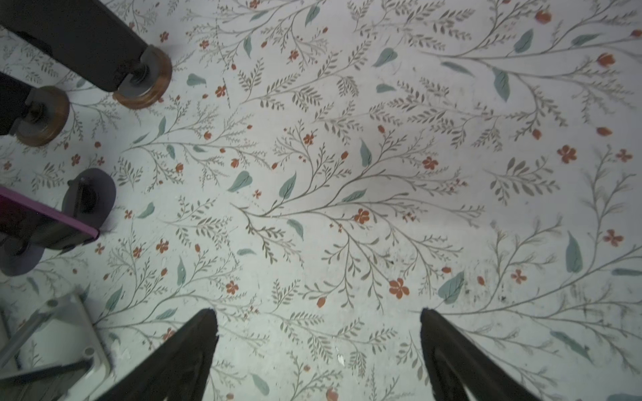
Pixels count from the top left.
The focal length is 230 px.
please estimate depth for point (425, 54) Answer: 265 millimeters
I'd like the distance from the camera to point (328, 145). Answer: 263 millimeters
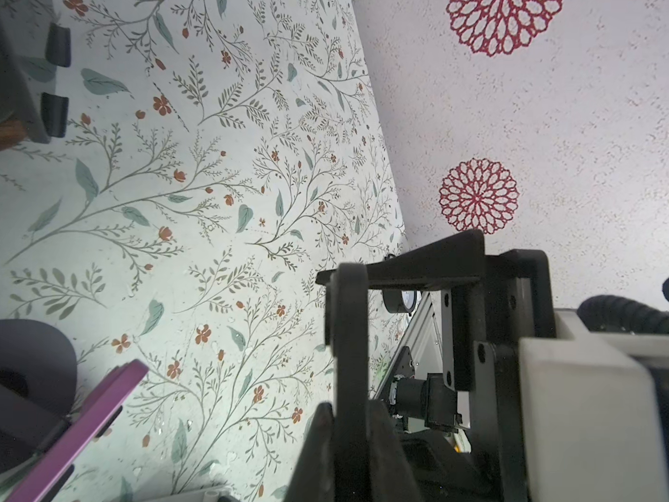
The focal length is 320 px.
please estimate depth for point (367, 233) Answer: 599 millimeters
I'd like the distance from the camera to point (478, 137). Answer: 667 millimeters
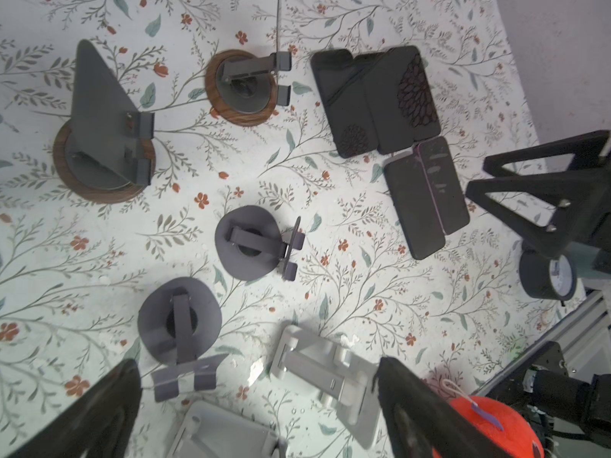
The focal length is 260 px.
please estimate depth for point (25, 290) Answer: 196 millimeters
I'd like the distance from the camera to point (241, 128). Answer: 314 millimeters
